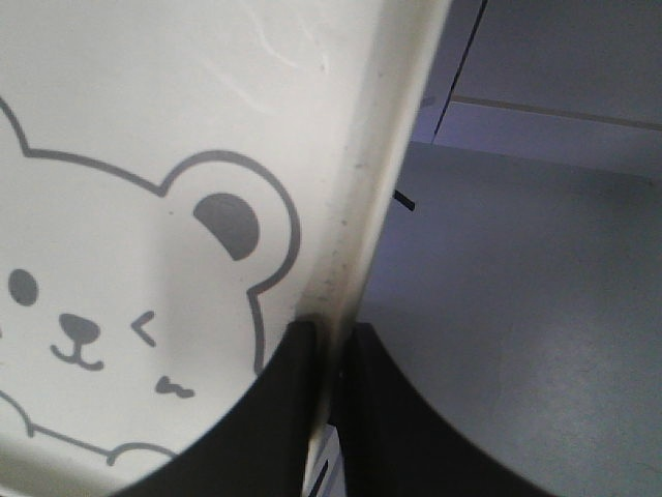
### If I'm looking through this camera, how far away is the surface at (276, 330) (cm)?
11.9 cm

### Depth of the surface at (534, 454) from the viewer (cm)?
101.2 cm

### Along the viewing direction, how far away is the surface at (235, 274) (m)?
0.116 m

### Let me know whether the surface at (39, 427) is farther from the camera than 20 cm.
No

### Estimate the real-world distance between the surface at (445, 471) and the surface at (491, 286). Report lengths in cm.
102.1 cm

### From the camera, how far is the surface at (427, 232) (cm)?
105.1 cm

